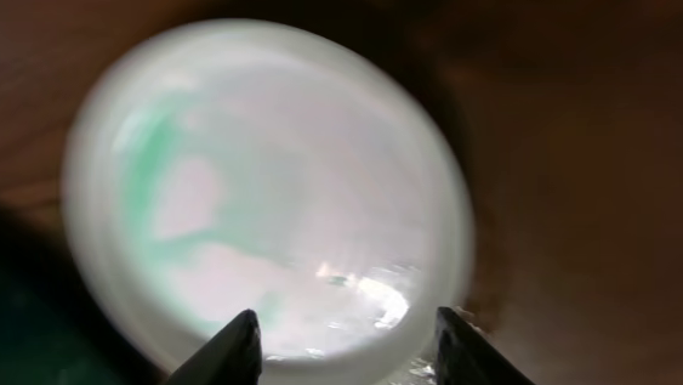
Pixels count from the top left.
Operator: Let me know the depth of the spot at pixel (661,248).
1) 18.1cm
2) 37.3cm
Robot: 1)
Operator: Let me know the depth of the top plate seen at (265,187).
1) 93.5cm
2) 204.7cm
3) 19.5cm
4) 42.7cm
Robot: 3)
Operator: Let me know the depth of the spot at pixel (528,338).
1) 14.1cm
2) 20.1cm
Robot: 2)
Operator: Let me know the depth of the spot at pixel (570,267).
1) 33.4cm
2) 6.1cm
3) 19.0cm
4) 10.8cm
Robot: 3)
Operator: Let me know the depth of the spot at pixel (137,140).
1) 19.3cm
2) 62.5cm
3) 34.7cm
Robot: 1)
